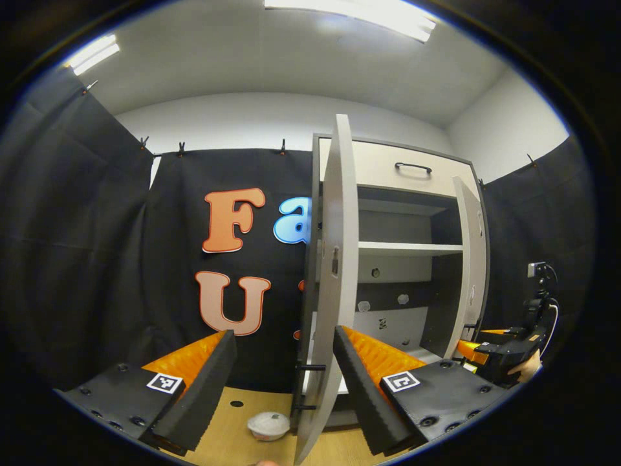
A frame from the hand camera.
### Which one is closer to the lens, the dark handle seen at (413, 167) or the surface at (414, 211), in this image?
The closer one is the dark handle seen at (413, 167).

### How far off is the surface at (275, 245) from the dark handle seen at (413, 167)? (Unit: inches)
23.2 inches

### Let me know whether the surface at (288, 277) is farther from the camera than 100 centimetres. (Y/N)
N

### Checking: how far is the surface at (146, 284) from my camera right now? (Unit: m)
The depth is 0.670 metres.

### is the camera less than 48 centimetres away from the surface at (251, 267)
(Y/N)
N

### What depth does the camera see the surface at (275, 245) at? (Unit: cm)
It's roughly 80.5 centimetres from the lens.

